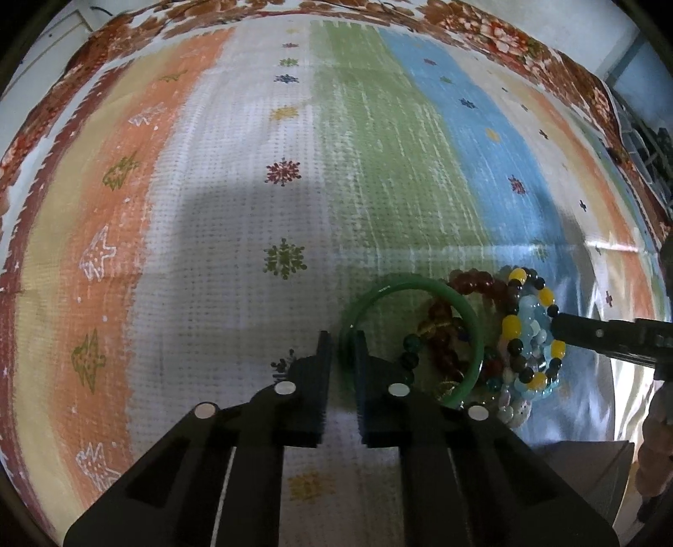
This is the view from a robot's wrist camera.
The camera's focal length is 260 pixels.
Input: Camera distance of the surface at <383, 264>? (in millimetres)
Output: 138 millimetres
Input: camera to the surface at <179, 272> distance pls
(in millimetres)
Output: 119 millimetres
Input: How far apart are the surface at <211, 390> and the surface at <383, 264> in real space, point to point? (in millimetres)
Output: 109 millimetres
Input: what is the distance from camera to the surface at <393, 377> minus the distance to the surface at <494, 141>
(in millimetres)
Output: -110 millimetres
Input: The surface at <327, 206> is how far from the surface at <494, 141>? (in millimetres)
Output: 190 millimetres
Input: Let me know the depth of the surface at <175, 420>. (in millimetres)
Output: 94 millimetres
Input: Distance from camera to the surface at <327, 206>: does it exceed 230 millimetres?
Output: no
